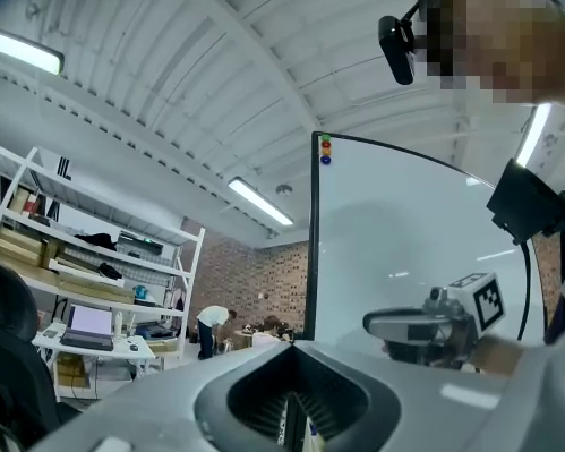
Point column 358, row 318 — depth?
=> approximately 0.29 m
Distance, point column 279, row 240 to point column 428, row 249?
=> approximately 3.16 m
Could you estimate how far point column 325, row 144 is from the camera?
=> approximately 0.49 m
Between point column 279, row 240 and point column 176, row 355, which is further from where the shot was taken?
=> point column 279, row 240
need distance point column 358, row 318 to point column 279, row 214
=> approximately 2.09 m
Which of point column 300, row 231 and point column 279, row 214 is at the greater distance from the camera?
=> point column 300, row 231
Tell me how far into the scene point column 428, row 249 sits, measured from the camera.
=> approximately 0.35 m
